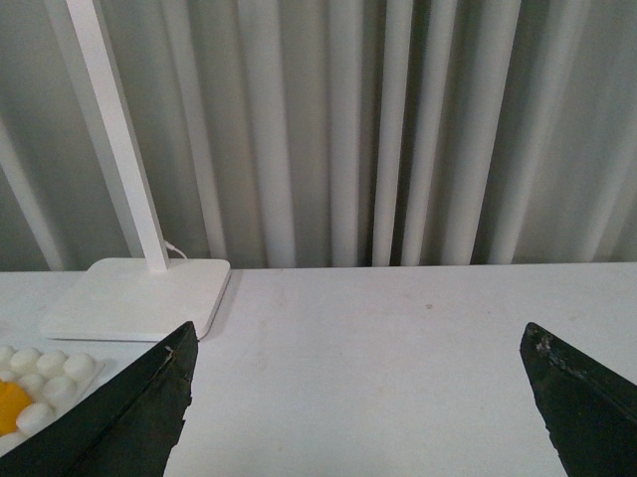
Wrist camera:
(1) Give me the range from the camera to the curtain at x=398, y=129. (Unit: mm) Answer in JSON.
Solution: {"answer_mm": 524}
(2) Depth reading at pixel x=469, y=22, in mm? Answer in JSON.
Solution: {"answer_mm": 473}
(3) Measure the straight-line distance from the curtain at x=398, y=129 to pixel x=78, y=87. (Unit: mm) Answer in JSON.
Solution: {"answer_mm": 419}
